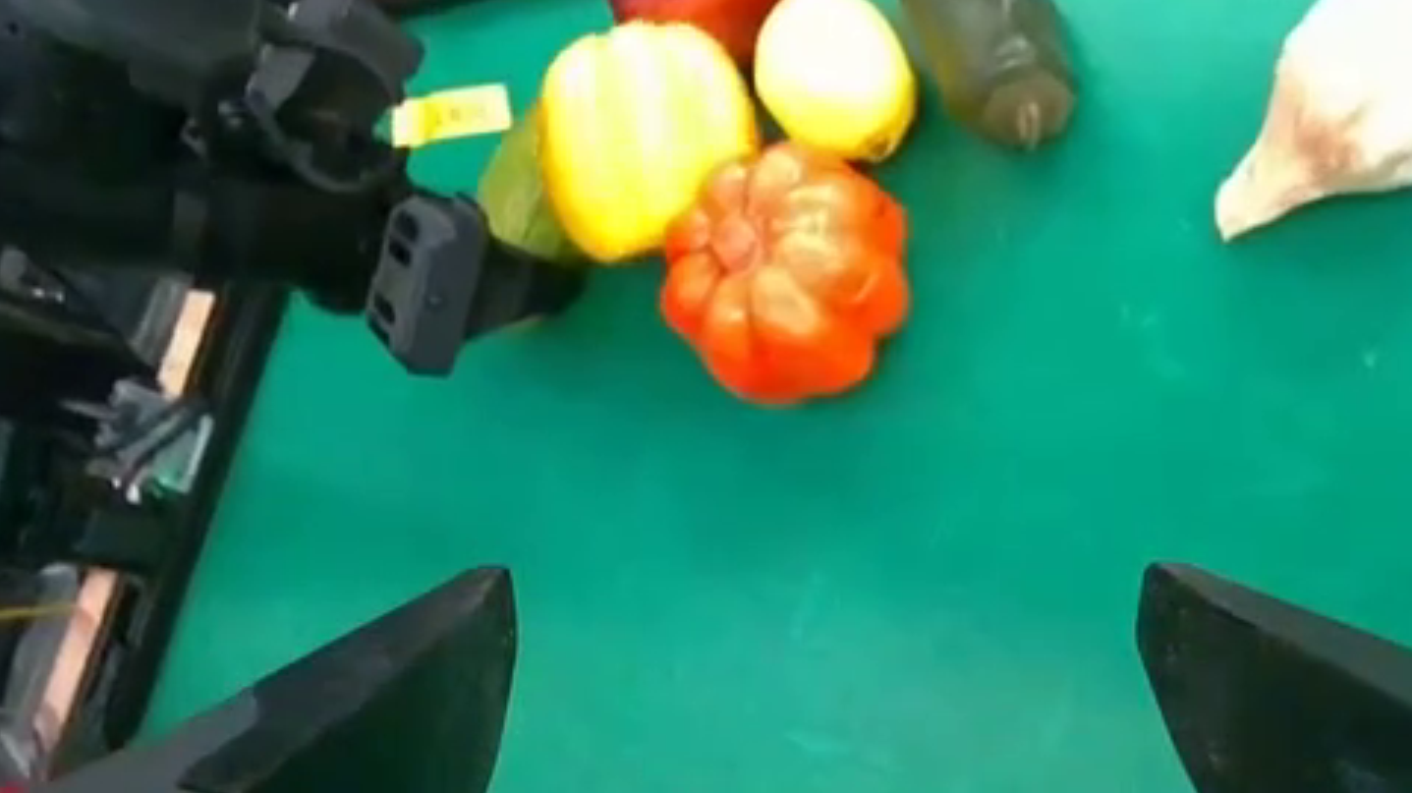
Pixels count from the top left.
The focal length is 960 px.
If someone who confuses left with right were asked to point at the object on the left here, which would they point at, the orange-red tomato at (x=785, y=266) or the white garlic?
the white garlic
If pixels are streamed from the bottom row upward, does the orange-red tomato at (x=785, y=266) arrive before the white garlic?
yes
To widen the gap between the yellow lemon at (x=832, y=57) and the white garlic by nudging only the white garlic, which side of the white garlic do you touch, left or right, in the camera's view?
left
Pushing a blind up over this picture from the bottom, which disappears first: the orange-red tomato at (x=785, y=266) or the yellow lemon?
the orange-red tomato
